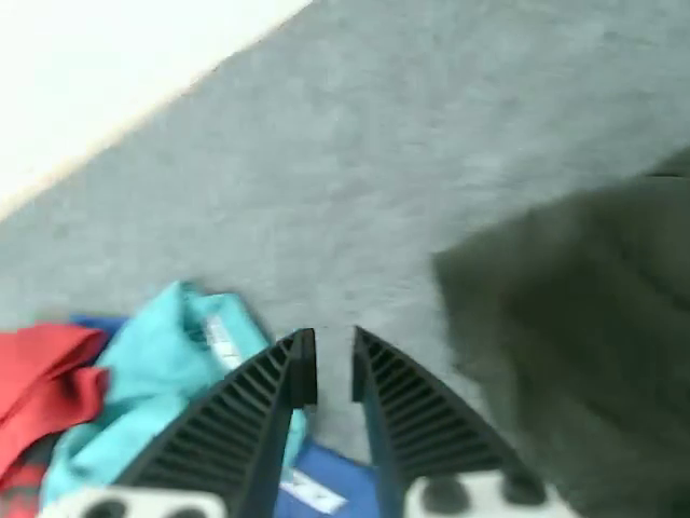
Depth estimate for the spot at (424,268), please. Reply in plain English. Answer: It's roughly 25.6 centimetres from the lens.
Depth estimate for the spot at (398,462), please. Reply in plain English. Answer: It's roughly 8.4 centimetres from the lens.
Depth estimate for the spot at (92,83), please. Reply in plain English. Answer: It's roughly 39.8 centimetres from the lens.
Depth estimate for the spot at (402,368), please. Reply in plain English. Answer: It's roughly 11.4 centimetres from the lens.
Depth estimate for the spot at (194,342), please. Reply in plain English. Answer: It's roughly 29.7 centimetres from the lens.
Depth estimate for the spot at (532,258), please. Reply in plain English. Answer: It's roughly 22.5 centimetres from the lens.
how far is it the spot at (398,462) to the spot at (430,64)
Reply in plain English. Answer: About 27.1 centimetres, straight-line.
From where this photo was taken, how far away is the spot at (430,64)? Reply in plain English. Answer: Roughly 30.2 centimetres.
